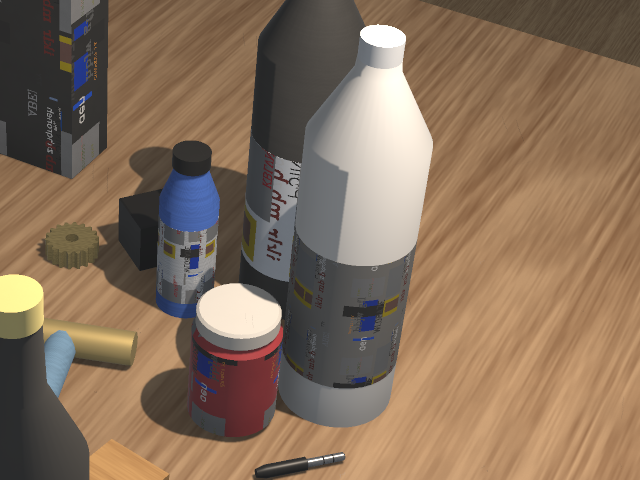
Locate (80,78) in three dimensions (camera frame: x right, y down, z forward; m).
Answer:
(-0.209, -0.141, 1.279)

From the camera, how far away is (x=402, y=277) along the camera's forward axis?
3.410ft

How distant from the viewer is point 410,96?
97.5 centimetres

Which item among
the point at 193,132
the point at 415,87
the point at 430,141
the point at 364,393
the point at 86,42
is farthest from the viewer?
the point at 415,87

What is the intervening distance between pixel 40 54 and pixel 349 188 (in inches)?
16.09

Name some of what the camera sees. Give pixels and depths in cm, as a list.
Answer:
- gear (71, 245): 122.4 cm
- jar (234, 360): 103.3 cm

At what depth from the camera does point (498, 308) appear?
1238 millimetres

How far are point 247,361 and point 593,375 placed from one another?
0.31 m

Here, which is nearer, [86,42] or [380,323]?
[380,323]

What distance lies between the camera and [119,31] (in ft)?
5.09

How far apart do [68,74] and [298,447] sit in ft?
1.31

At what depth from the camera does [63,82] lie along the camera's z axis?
1270 mm

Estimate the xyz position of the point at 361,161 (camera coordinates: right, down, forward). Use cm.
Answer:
(2.7, -5.2, 96.5)

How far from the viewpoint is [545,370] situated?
1.18 metres

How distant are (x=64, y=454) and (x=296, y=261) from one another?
1.016 feet

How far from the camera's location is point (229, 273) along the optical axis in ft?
4.07

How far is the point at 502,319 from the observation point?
1.23 meters

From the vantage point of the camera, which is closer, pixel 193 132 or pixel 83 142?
pixel 83 142
